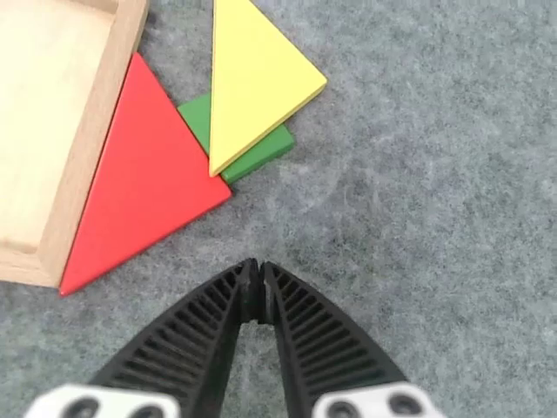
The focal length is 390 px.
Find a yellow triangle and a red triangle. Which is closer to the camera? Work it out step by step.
Yellow triangle: at (252, 78), depth ~ 16.6 cm
Red triangle: at (144, 183), depth ~ 14.6 cm
Depths: 14.6 < 16.6
Answer: red triangle
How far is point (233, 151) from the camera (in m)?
0.155
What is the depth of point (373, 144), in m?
0.189
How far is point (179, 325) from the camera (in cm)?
9.5
